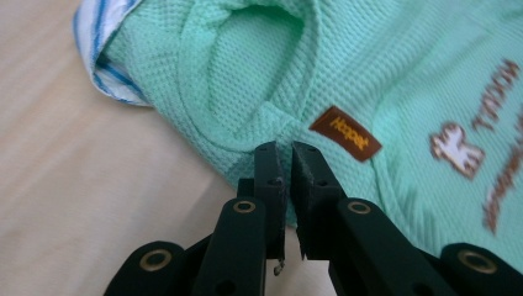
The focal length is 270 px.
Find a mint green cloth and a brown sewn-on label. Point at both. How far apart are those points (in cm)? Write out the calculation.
Mint green cloth: pixel (241, 65), depth ≈ 11.2 cm
Brown sewn-on label: pixel (337, 126), depth ≈ 10.3 cm
Offset in the image plane ≈ 4.6 cm
Depth offset = 11.2 - 10.3 = 0.9 cm
Straight-line distance = √(offset in the image plane² + depth offset²) = √(4.6² + 0.9²) = 4.7 cm
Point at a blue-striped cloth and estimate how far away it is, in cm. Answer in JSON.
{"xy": [100, 15], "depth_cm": 10.1}
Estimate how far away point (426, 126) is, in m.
0.127
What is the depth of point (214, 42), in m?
0.115
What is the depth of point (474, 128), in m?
0.133
